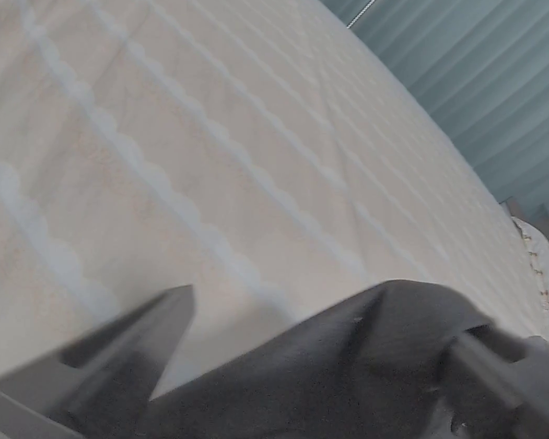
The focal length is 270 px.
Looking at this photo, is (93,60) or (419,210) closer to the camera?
(93,60)

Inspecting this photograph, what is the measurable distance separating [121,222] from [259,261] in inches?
3.69

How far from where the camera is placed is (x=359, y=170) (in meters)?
0.333

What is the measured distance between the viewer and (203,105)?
22.3cm

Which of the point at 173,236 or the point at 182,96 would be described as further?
the point at 182,96

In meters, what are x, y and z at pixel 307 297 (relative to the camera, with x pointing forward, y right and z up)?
(0.204, 0.024, -0.059)

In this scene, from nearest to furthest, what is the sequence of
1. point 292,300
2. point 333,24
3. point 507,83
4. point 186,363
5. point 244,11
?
point 186,363 < point 292,300 < point 244,11 < point 333,24 < point 507,83

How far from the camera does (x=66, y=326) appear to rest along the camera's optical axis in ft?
0.369

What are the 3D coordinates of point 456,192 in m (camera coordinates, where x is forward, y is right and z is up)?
(0.588, 0.448, 0.049)

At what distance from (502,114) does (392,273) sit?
1.308 meters

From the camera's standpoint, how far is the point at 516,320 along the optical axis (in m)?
0.479

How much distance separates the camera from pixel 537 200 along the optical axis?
116.6 centimetres

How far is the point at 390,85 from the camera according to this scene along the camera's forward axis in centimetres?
71.2

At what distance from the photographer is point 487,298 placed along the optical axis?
0.420 meters

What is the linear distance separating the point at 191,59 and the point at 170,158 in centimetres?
13.2

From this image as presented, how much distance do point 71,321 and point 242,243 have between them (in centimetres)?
11.3

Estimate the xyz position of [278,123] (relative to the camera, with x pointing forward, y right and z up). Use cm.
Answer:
(27.6, 0.3, 10.1)

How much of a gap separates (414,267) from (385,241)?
0.057 meters

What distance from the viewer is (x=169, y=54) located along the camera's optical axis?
22.3cm

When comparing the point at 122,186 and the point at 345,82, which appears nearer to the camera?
the point at 122,186

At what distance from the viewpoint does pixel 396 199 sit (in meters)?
0.361

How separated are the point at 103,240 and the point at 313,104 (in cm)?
30.3

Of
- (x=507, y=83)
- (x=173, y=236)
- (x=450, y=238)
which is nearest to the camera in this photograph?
(x=173, y=236)
